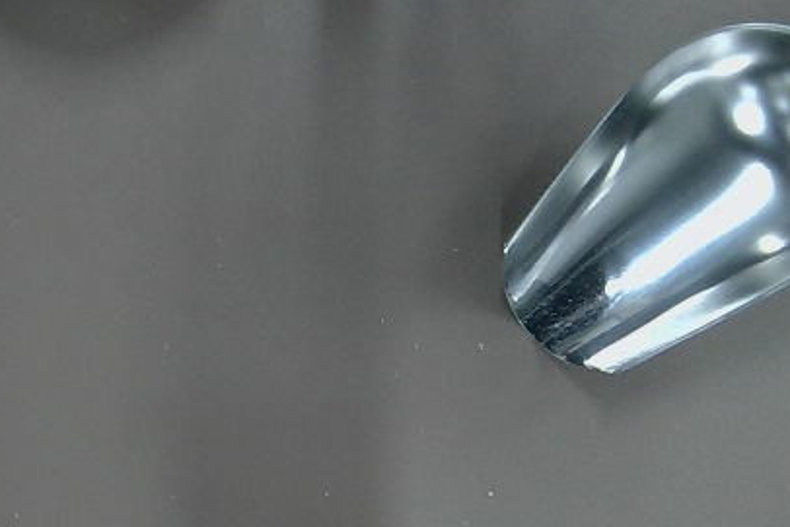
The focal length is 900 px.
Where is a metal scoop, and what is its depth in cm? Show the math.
Position in the image: (728, 175)
Edge pixels: (663, 61), (782, 286)
Size in pixels = sqrt((782 - 663)^2 + (286 - 61)^2) = 255 px
Physical size ≈ 9.8 cm
Distance from the camera = focal length * physical size / size in pixels = 900 * 9.8 / 255 = 34.6 cm
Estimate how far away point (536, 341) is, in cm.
38.2
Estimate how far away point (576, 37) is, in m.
0.387
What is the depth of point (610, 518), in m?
0.374
